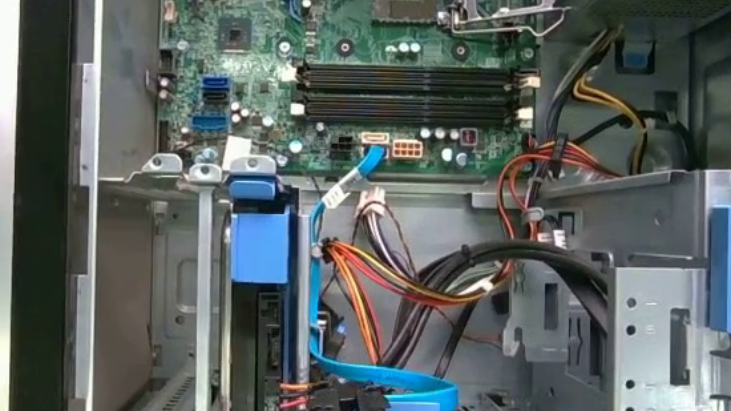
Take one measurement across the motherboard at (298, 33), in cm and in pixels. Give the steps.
Real size ≈ 24.1 cm
Endpoints: (161, 32), (534, 36)
Size in pixels = sqrt((534 - 161)^2 + (36 - 32)^2) = 373 px
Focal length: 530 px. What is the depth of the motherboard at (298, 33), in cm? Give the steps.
Distance from the camera = focal length * real size / size in pixels = 530 * 24.1 / 373 = 34.2 cm
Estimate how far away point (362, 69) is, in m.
0.334
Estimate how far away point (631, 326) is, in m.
0.192
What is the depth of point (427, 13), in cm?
33.8
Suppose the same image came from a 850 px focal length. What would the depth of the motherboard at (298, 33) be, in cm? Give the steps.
Distance from the camera = focal length * real size / size in pixels = 850 * 24.1 / 373 = 54.9 cm
